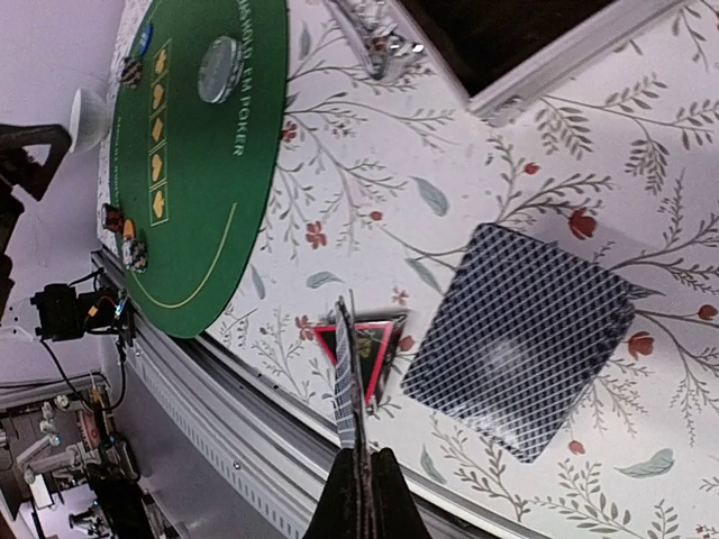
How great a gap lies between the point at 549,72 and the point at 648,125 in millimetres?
46

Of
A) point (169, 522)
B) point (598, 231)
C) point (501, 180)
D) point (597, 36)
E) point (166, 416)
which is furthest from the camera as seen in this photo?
point (169, 522)

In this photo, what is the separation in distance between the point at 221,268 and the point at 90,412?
0.84 metres

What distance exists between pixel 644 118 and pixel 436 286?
12.5cm

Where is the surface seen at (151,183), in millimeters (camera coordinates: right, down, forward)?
(-252, -100, 406)

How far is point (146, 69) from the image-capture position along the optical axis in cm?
41.6

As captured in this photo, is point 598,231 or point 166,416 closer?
point 598,231

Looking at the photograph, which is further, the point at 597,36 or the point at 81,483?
the point at 81,483

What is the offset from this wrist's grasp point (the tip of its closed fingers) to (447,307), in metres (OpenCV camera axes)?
(0.033, -0.036, 0.057)

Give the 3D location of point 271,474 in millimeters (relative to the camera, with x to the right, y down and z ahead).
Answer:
(-82, 188, 307)

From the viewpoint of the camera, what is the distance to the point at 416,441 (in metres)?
0.20

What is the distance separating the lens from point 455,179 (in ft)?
0.57

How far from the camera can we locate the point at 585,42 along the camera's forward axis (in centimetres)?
10.5

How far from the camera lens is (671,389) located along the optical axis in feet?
0.39

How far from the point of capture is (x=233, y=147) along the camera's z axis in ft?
0.93

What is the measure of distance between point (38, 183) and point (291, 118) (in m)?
0.18

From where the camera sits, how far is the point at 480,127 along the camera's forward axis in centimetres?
16.3

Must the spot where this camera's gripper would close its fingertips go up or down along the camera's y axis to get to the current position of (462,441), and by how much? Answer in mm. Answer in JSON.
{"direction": "down", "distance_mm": 40}

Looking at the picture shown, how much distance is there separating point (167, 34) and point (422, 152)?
39.6 cm

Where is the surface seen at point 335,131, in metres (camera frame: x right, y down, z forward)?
(-0.016, -0.080, 0.218)

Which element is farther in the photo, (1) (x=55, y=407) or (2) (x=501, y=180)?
(1) (x=55, y=407)

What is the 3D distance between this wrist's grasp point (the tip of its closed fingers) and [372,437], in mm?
141

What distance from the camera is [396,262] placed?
0.658 ft

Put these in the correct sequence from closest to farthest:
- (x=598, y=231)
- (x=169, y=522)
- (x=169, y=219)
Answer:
(x=598, y=231), (x=169, y=219), (x=169, y=522)

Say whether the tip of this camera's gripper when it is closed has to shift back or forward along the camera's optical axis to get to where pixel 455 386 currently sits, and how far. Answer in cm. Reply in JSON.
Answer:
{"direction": "forward", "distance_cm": 6.0}

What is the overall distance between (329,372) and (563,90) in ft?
0.68

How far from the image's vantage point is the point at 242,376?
32.9cm
